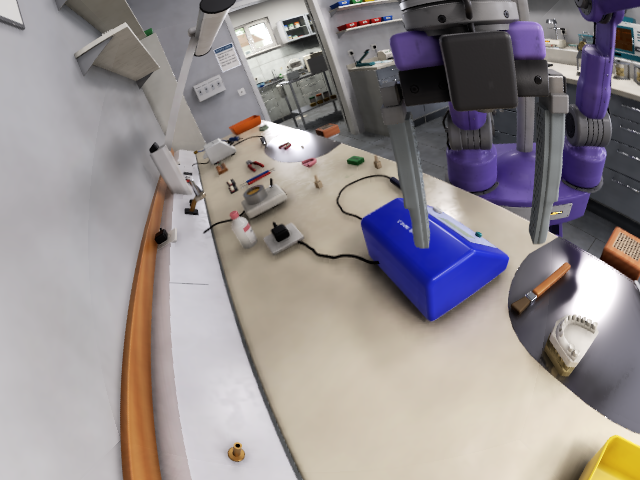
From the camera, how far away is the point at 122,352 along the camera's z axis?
364 mm

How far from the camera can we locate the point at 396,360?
15.18 inches

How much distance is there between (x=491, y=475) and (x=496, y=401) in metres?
0.097

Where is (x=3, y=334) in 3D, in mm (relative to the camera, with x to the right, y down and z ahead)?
(-308, 92, 156)

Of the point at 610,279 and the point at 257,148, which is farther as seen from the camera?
the point at 257,148

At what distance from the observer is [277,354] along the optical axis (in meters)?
0.458

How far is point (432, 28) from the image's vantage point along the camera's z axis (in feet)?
0.346

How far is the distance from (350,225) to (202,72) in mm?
3017

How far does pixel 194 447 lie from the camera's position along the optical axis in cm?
28.0

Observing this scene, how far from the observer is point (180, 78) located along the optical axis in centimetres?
93.6

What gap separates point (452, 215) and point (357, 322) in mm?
318

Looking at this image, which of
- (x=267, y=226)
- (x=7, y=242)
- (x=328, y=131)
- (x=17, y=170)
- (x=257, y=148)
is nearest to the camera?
(x=7, y=242)

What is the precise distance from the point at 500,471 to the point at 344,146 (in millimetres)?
1089

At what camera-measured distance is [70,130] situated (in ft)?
1.543

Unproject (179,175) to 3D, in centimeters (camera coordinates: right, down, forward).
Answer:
(-56.6, -26.0, 107.8)

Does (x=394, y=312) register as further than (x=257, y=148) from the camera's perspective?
No

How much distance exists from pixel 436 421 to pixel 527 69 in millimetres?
366

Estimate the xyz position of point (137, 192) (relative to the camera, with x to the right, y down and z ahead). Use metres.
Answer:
(-0.591, -0.154, 0.823)

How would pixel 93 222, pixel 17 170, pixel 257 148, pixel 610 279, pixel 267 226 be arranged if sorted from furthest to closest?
pixel 257 148 > pixel 267 226 > pixel 93 222 > pixel 610 279 > pixel 17 170

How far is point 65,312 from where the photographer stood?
276 millimetres

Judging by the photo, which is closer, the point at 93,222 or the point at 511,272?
the point at 511,272

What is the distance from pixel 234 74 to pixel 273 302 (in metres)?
3.144

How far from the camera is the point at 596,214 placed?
140.5 centimetres
